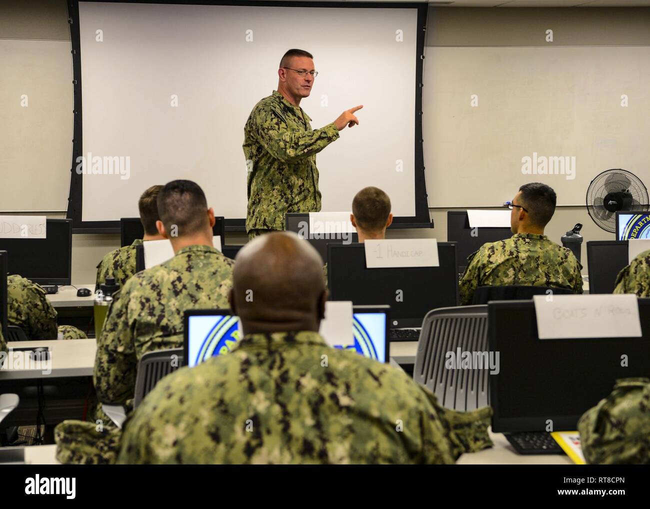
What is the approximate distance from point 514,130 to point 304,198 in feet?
10.1

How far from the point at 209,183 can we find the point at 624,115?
3.90 m

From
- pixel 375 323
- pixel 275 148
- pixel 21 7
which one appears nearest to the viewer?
pixel 375 323

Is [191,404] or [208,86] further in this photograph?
[208,86]

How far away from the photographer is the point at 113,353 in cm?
211

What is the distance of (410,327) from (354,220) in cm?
56

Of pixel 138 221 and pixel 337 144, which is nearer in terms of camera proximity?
pixel 138 221

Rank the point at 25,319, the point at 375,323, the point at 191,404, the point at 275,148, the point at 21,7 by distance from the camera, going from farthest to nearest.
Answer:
1. the point at 21,7
2. the point at 275,148
3. the point at 25,319
4. the point at 375,323
5. the point at 191,404

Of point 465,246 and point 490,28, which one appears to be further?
point 490,28

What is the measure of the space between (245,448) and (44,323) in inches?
96.7

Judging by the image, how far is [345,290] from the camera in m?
2.84

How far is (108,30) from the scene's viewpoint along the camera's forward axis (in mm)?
5891

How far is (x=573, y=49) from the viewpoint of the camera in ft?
21.7

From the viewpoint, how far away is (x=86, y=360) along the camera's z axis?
2.66 meters

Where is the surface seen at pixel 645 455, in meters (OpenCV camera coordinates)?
(0.55, 0.35, 1.25)

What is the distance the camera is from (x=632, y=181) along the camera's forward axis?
5863mm

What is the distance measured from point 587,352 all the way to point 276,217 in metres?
2.71

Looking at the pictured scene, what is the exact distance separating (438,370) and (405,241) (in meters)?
0.65

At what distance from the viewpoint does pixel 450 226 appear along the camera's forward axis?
4.30 metres

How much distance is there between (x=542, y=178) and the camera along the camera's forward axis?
668cm

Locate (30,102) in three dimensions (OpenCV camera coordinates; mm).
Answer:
(-2392, -1238, 5859)

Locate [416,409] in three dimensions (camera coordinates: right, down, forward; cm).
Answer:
(14, 24, 112)

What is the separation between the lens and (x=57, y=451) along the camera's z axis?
4.47 ft
